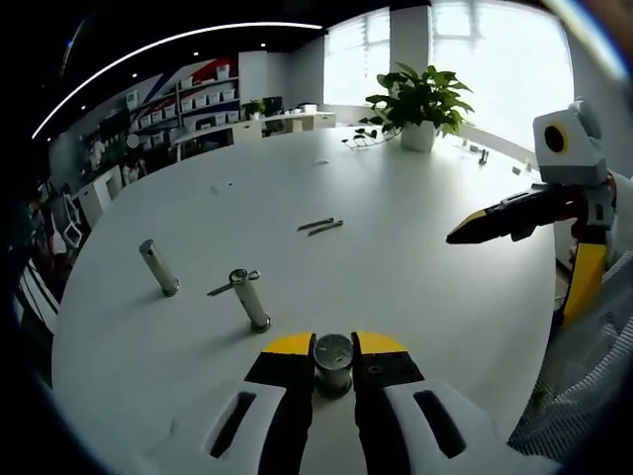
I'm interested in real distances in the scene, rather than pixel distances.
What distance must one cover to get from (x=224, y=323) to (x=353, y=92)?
3851mm

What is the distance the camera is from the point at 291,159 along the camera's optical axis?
1.817 feet

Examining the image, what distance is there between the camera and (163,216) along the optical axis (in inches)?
12.91

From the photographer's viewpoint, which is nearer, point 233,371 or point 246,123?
point 233,371

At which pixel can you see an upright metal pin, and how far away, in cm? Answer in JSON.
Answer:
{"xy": [333, 361], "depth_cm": 8.7}

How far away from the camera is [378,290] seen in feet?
0.649

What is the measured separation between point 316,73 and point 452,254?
186.37 inches

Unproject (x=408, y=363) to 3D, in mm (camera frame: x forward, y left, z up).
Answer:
(75, -34, -52)

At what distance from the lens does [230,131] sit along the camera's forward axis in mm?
2402

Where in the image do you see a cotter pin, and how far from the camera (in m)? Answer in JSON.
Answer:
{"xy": [226, 288], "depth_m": 0.126}

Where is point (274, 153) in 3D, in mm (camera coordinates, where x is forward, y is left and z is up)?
(628, 182, 290)

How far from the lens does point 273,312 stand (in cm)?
17.8

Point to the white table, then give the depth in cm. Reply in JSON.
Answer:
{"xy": [415, 297], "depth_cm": 18.9}

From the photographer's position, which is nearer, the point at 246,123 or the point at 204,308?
the point at 204,308

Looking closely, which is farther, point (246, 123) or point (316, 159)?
point (246, 123)

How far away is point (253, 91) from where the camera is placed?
3.879m

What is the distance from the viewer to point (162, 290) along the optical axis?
187mm

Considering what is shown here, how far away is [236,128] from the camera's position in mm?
2281

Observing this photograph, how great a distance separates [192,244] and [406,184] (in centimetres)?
41.0

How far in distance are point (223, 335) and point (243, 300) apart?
56 millimetres
